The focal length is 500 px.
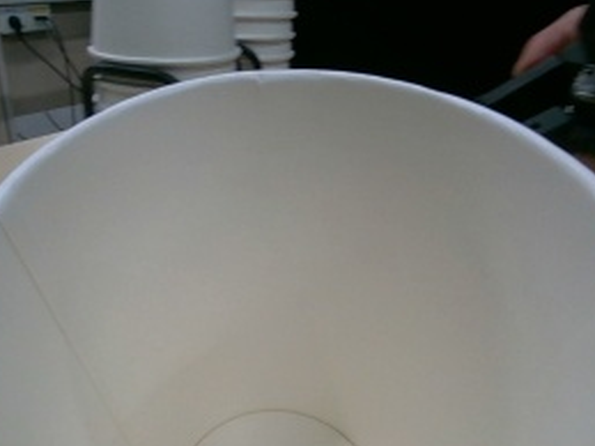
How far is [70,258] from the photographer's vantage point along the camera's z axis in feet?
0.272

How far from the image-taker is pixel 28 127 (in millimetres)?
1692

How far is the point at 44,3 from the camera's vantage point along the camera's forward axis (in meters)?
1.474

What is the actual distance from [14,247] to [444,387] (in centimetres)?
8.4

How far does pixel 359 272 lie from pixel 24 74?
1.777 m

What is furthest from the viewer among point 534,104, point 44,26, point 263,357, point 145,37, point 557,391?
point 44,26

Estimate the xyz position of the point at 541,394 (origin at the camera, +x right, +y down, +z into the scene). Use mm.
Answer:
(36, 26, 80)

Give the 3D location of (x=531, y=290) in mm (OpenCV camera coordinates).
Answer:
(37, 11, 85)

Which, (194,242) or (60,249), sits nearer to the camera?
(60,249)

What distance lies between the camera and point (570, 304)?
0.078 meters

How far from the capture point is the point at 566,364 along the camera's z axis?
3.01 inches

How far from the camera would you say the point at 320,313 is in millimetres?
124

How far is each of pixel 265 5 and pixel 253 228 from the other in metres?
0.258

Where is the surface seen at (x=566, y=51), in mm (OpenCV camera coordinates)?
(103, -66, 208)

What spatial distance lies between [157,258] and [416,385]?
62 millimetres

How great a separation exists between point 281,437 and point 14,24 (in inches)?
66.29

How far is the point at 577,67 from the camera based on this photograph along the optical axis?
8.06 inches

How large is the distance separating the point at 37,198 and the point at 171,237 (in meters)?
0.031

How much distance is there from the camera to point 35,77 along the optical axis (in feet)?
5.197

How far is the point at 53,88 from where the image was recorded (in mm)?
1645

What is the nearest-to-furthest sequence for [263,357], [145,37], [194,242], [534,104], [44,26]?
[194,242]
[263,357]
[534,104]
[145,37]
[44,26]

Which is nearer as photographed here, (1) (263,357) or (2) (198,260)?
(2) (198,260)

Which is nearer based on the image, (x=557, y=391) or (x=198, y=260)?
(x=557, y=391)
